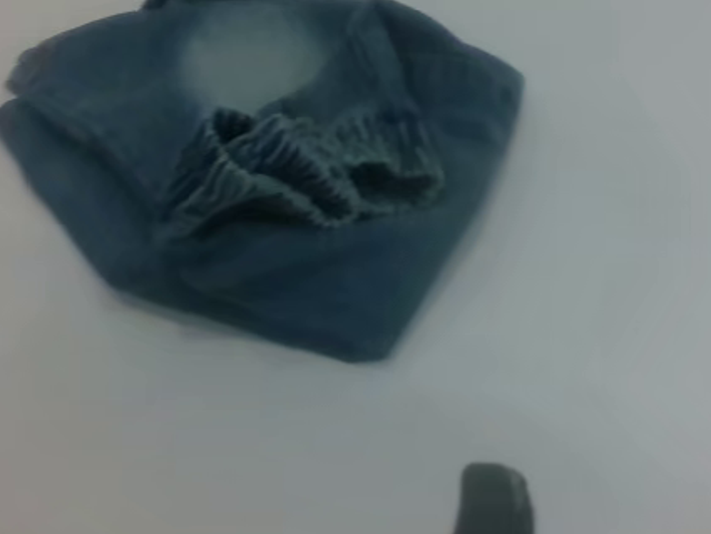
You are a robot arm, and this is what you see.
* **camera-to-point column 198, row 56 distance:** 24.9 in
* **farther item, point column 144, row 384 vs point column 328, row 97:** point column 328, row 97
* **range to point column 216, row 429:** 20.0 in
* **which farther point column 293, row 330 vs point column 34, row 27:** point column 34, row 27
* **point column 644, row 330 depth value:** 21.4 in
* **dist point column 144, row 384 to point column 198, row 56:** 8.6 in
